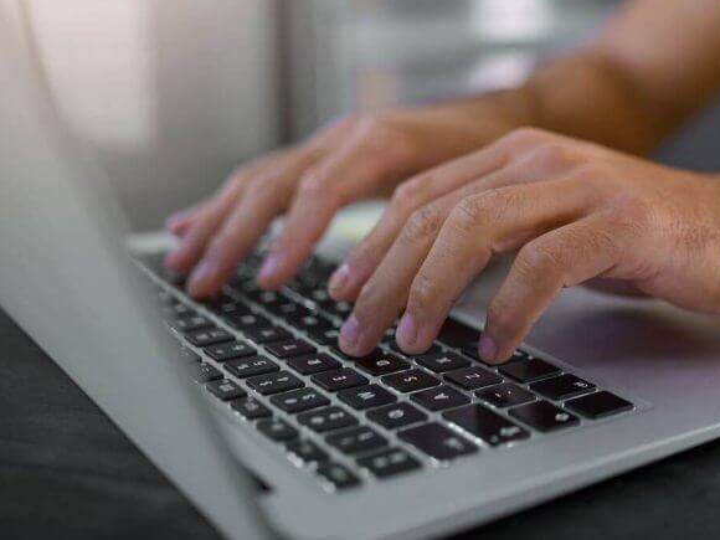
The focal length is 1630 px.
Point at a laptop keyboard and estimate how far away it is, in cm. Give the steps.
Location: (366, 389)
Opposite edges: (164, 320), (630, 407)
Size in pixels = √((630 - 164)² + (407 - 320)²) = 474 px
Physical size ≈ 16.9 cm
Distance = focal length · physical size / size in pixels = 1630 · 16.9 / 474 = 58.1 cm
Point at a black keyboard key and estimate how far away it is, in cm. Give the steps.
Location: (486, 425)
Opposite edges: (447, 412), (529, 437)
Size in pixels = √((529 - 447)² + (437 - 412)²) = 86 px
Physical size ≈ 2.9 cm
Distance = focal length · physical size / size in pixels = 1630 · 2.9 / 86 = 55.0 cm
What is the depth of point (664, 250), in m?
0.639
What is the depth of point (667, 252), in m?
0.640
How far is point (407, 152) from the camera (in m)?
0.796
